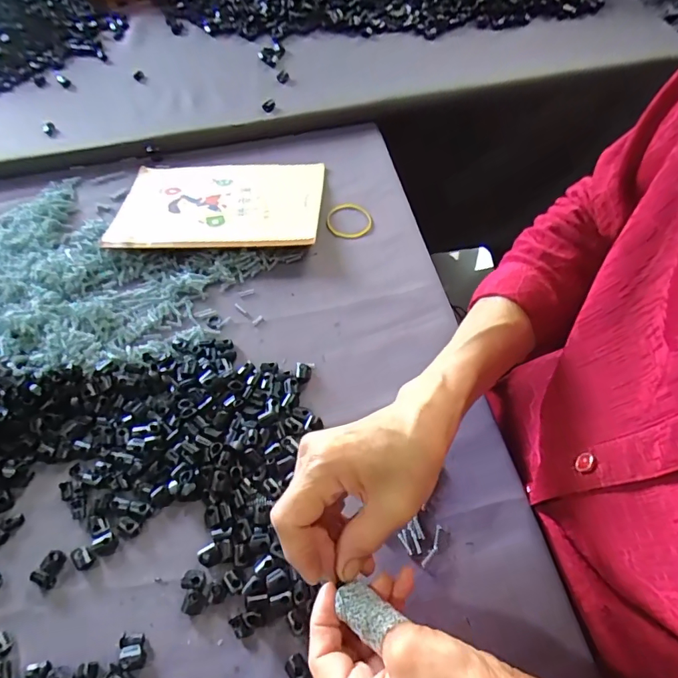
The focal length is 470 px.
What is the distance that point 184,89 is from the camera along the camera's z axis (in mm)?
660

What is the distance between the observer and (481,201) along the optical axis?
72.5 centimetres

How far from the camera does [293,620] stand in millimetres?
273

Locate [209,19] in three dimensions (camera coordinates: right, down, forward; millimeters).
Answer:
(-184, -452, 761)

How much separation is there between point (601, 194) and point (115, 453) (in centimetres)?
39.1

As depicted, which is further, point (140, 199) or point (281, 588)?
point (140, 199)

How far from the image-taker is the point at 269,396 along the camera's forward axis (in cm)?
37.5

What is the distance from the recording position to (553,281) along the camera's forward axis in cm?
31.7

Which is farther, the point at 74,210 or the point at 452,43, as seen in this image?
the point at 452,43

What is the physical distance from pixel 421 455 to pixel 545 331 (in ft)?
0.455

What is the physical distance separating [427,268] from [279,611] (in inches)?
12.68

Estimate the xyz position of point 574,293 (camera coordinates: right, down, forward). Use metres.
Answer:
(0.162, -0.029, 0.319)

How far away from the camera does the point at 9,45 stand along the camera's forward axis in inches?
28.41

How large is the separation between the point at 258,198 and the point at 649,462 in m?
0.436

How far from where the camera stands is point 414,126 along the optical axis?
59.9 centimetres

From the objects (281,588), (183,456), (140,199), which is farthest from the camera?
(140,199)

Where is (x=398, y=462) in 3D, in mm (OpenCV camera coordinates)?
(32, 67, 238)

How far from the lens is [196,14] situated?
2.528 feet

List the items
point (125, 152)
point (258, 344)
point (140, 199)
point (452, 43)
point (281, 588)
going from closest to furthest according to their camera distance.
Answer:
point (281, 588), point (258, 344), point (140, 199), point (125, 152), point (452, 43)

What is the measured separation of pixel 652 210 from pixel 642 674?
0.873 feet

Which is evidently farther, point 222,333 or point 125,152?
point 125,152

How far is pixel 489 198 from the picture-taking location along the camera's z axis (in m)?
0.724

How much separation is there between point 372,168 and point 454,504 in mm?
389
